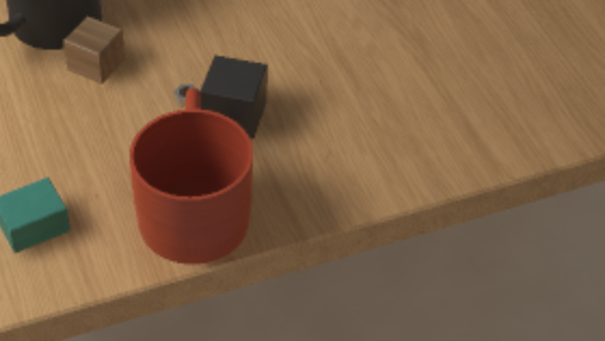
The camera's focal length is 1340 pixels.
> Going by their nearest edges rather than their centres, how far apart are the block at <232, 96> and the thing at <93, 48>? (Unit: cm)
7.6 centimetres
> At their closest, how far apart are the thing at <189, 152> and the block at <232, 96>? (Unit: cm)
0.5 centimetres
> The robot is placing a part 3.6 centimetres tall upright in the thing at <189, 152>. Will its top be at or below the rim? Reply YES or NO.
YES
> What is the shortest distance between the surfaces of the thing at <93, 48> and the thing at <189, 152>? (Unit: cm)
8.4 centimetres
